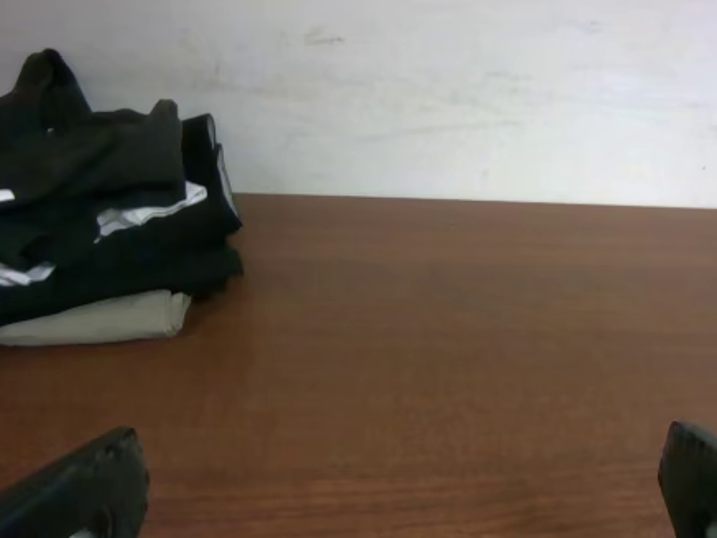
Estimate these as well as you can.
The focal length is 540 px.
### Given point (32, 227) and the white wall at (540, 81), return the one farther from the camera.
the white wall at (540, 81)

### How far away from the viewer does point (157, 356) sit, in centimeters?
38.3 cm

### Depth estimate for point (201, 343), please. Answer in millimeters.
395 mm

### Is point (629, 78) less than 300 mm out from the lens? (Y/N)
N

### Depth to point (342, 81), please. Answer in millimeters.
567 mm

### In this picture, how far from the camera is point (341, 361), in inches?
14.9 in

